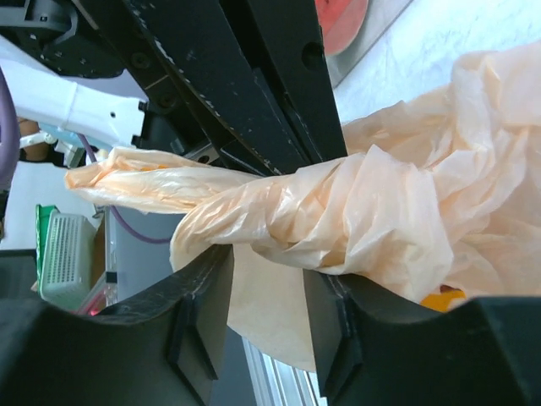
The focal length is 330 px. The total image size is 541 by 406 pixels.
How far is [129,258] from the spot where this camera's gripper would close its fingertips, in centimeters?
70.5

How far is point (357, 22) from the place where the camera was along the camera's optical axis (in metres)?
0.36

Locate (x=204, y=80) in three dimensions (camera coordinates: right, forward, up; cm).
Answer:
(-1.9, 9.6, 3.5)

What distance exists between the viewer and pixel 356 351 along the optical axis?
0.07 m

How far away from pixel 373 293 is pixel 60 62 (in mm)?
232

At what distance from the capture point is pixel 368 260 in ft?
0.32

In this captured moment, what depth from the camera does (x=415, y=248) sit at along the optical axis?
0.312 feet

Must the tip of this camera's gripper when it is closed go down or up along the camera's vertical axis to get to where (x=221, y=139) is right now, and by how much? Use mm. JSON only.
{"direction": "up", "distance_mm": 44}

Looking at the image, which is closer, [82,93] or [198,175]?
[198,175]

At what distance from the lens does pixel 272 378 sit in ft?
1.25

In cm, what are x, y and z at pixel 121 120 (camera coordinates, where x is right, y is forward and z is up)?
(-18.6, 41.6, 10.2)

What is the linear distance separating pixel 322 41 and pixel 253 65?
0.02 m

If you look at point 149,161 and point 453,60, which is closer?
point 149,161

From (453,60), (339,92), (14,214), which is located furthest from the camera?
(14,214)

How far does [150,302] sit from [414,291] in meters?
0.07

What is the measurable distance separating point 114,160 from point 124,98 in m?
0.34

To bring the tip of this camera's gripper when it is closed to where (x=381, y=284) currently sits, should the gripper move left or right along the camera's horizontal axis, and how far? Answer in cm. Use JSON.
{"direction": "right", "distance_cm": 3.7}

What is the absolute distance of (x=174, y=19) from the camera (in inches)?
3.40

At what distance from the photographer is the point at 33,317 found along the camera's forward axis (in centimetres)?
3.2

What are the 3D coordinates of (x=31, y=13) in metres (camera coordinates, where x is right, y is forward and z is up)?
(-0.134, 0.187, 0.107)

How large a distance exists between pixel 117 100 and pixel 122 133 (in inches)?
1.66

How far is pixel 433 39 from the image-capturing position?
310 mm

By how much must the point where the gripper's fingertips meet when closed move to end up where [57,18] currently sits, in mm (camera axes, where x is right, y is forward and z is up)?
(-116, 37, 122)

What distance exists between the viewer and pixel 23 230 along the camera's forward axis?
6.073 feet

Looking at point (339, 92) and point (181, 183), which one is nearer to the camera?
point (181, 183)

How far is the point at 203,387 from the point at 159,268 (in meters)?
0.59

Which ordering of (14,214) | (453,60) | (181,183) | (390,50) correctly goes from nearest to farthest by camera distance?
(181,183)
(453,60)
(390,50)
(14,214)
